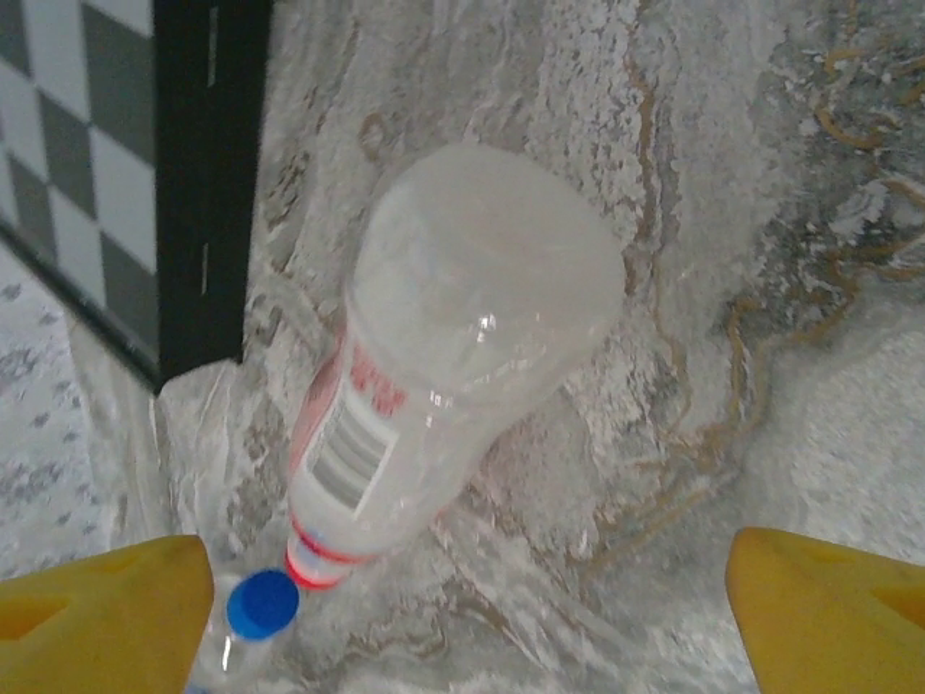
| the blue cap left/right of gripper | left |
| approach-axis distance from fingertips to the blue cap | 11.6 centimetres |
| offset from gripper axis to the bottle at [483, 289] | 0.2 centimetres right, then 4.0 centimetres up |
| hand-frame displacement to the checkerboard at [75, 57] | 13.2 centimetres left, then 8.0 centimetres up, then 14.4 centimetres forward |
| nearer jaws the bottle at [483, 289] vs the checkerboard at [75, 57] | the bottle |
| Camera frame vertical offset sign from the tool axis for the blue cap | down |
